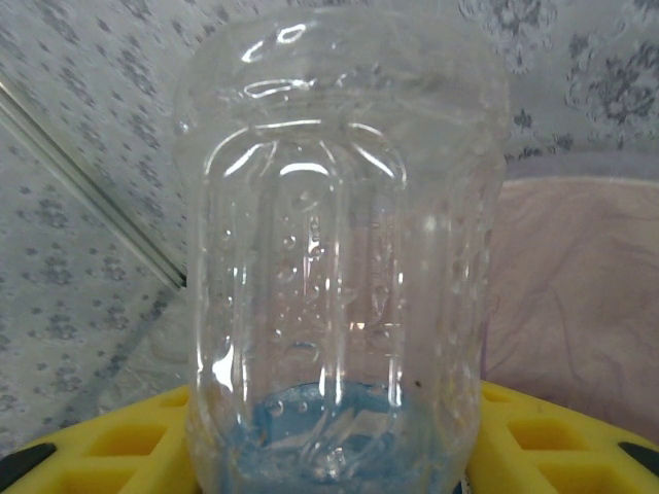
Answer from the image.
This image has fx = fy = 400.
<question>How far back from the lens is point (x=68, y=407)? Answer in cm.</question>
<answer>63.0 centimetres</answer>
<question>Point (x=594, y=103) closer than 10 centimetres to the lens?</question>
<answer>no</answer>
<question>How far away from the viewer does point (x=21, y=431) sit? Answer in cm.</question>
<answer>57.9 centimetres</answer>
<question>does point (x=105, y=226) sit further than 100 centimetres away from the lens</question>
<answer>no</answer>
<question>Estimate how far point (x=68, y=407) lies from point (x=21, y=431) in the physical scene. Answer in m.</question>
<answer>0.064 metres</answer>
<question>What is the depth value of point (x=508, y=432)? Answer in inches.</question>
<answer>2.6 inches</answer>
